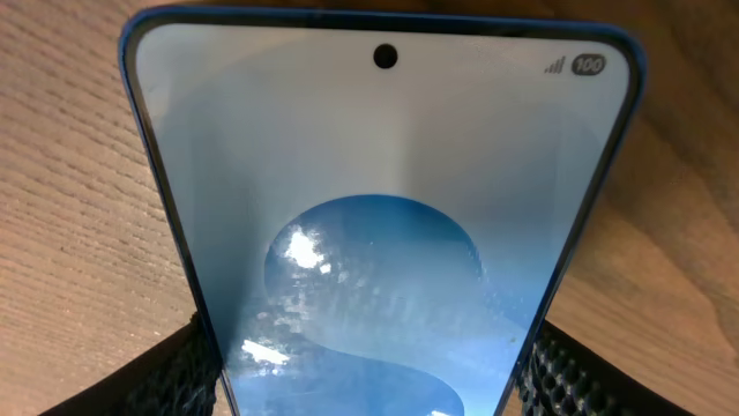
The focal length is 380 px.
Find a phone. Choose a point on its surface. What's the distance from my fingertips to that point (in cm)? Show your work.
Where the fingertips would meet: at (368, 341), depth ≈ 9.5 cm
Phone: at (383, 145), depth ≈ 6.7 cm
Forward = object depth - fingertip depth = 6.7 - 9.5 = -2.8 cm
Right of the fingertips ≈ 0.3 cm
Down from the fingertips ≈ -4.5 cm
Distance = √(forward² + right² + down²) = √((-2.8)² + 0.3² + (-4.5)²) = 5.3 cm
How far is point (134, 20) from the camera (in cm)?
6.8
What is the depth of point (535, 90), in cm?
6.3
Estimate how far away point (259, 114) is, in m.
0.064
